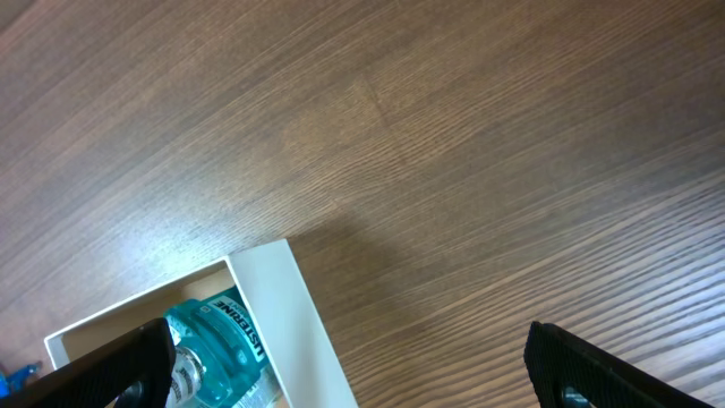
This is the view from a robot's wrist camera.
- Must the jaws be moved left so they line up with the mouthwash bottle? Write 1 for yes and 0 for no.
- 1
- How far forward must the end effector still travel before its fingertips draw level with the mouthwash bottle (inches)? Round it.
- 4 inches
